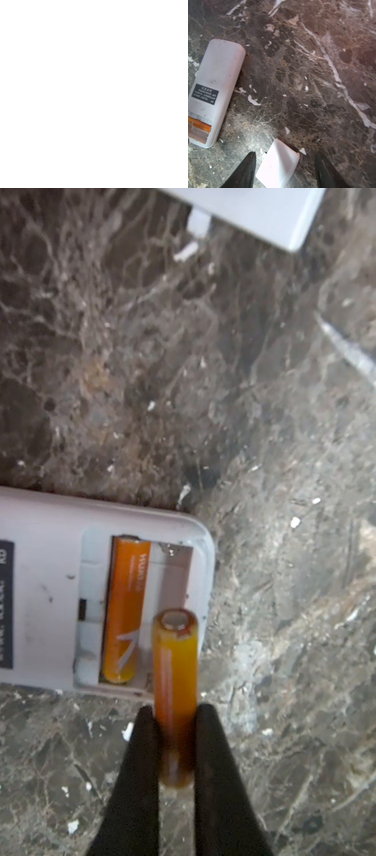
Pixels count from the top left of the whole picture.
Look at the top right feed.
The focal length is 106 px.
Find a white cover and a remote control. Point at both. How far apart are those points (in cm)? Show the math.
White cover: pixel (278, 168), depth: about 12.0 cm
Remote control: pixel (219, 68), depth: about 13.9 cm
Gap across the image: about 13.6 cm
Depth gap = 13.9 - 12.0 = 1.9 cm
Straight-line distance = sqrt(gap across the image^2 + depth gap^2) = sqrt(13.6^2 + 1.9^2) = 13.7 cm
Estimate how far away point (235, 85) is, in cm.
15.1
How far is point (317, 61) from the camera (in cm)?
13.6
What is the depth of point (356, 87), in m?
0.124
